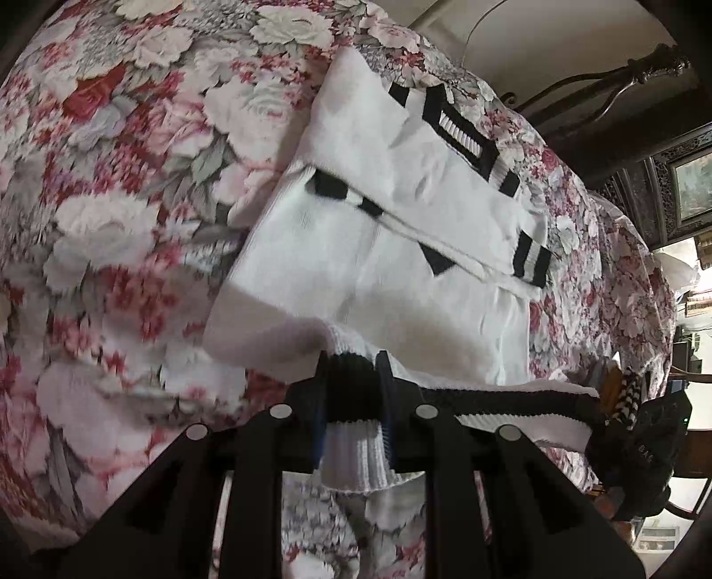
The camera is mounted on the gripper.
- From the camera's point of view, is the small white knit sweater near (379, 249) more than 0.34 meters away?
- No
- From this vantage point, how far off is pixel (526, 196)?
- It's 0.366 meters away.
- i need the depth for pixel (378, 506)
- About 0.150 meters from the camera.
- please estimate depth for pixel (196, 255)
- 0.162 meters or so.
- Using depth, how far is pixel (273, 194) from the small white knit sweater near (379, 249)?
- I get 0.103 meters.
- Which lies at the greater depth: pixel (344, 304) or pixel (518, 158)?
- pixel (518, 158)
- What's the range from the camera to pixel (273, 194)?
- It's roughly 0.199 meters from the lens.
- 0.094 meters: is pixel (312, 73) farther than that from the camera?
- Yes
